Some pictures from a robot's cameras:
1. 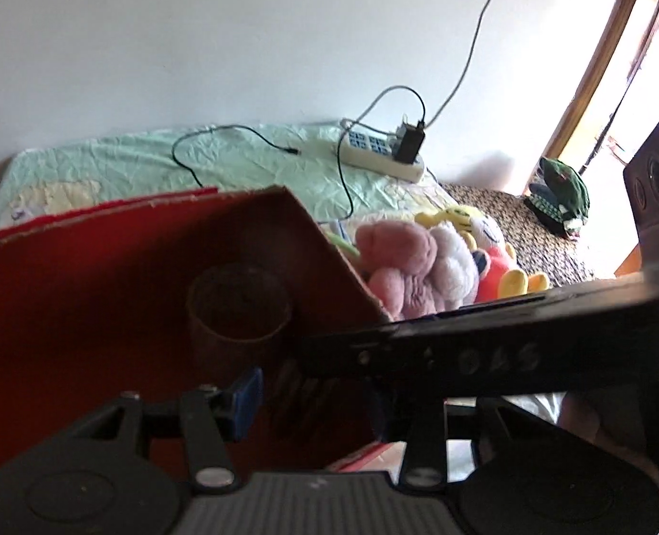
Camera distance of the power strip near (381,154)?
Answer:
61.3 cm.
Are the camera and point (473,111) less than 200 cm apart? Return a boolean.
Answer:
True
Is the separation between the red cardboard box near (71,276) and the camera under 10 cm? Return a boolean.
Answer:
False
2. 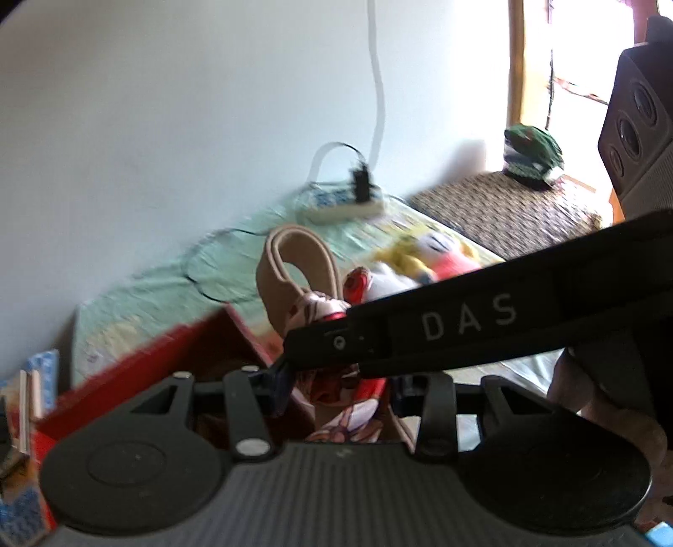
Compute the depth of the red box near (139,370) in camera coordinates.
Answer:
26.5 cm.
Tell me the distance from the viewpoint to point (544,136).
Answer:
91.9 cm.
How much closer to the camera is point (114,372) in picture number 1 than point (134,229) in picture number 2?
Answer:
30.6 cm.
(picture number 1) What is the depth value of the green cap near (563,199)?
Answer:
102.0 cm.
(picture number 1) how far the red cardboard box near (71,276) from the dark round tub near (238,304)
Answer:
15.5 cm.
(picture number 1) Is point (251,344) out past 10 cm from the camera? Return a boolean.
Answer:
True
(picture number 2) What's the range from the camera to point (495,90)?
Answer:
100.5 cm.
